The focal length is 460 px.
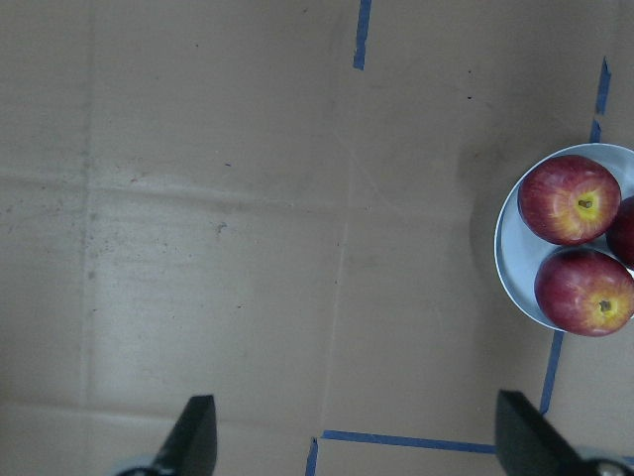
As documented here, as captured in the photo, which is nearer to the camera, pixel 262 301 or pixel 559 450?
pixel 559 450

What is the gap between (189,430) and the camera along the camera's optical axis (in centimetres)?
12.1

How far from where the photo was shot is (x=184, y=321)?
466 millimetres

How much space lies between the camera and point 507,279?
17.95 inches

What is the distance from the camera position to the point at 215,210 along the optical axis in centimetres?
45.0

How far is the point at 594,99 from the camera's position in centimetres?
44.0

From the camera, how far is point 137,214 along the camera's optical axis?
1.473ft

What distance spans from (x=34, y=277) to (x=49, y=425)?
161 mm

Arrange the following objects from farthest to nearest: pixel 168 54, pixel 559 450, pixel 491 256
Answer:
1. pixel 491 256
2. pixel 168 54
3. pixel 559 450

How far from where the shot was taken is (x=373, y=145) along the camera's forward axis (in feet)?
1.454

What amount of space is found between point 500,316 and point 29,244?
48.0 cm

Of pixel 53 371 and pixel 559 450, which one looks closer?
pixel 559 450

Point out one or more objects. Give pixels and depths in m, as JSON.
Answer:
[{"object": "plate", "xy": [510, 268], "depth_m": 0.458}]

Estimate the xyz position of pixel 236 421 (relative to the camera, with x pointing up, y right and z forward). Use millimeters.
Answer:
(-197, -92, 483)

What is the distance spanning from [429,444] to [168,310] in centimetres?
30.9

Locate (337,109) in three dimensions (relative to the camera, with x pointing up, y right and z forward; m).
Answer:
(0.120, 0.014, 0.438)

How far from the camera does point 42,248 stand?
1.483 ft

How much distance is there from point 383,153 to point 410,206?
0.193 feet
